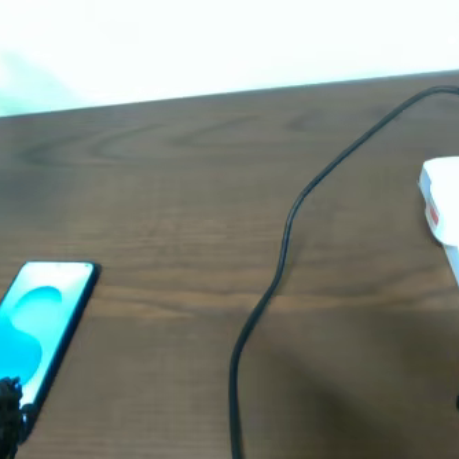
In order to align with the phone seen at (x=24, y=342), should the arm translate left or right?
left

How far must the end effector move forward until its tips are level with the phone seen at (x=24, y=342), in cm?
20.7

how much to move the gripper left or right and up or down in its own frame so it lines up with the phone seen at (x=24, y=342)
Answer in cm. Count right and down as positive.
-15.4, 13.9

